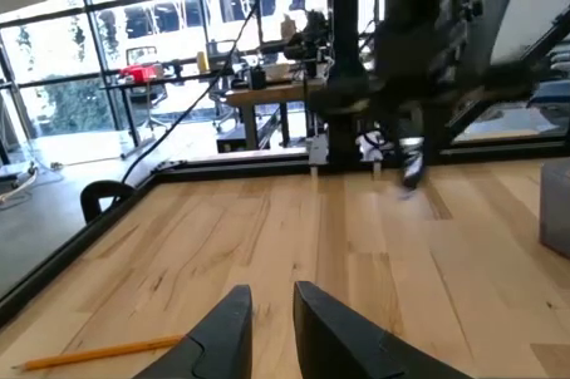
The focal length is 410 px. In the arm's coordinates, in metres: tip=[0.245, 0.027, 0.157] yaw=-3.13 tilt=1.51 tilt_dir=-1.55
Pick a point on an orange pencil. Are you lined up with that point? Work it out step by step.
Orange pencil: pixel (109, 353)
Where the gripper would land if lowered vertically: below the picture
Error right in the picture ≈ -0.142 m
Error up in the picture ≈ 0.197 m
Picture right, in the arm's axes = (cos(yaw), sin(yaw)) = (cos(-3.13), sin(-3.13)) = (-1.000, -0.012)
Picture up, in the arm's axes = (-sin(yaw), cos(yaw)) = (0.012, -1.000)
Move = error right × picture right + error up × picture up = -0.142 × (-1.000, -0.012) + 0.197 × (0.012, -1.000) = (0.144, -0.195) m
Target = tip + move = (0.245, 0.027) + (0.144, -0.195) = (0.389, -0.168) m
Distance to move = √(0.144² + (-0.195)²) = 0.242 m
Lined up (within 0.02 m)? 0.242 ≥ 0.02, so no
